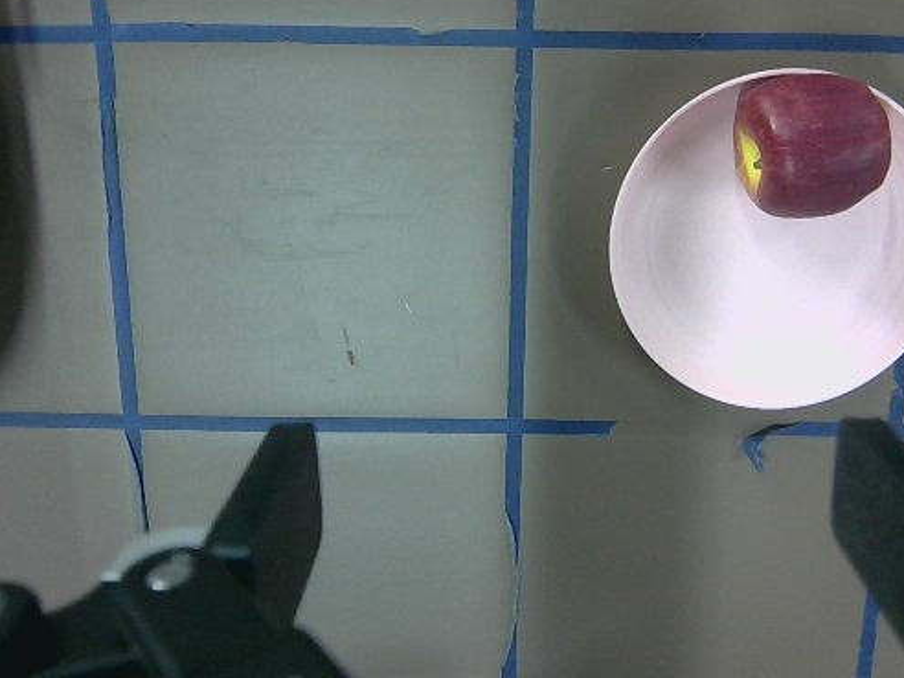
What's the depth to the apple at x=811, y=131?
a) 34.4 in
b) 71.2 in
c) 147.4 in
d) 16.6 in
d) 16.6 in

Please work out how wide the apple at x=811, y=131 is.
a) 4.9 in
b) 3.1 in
b) 3.1 in

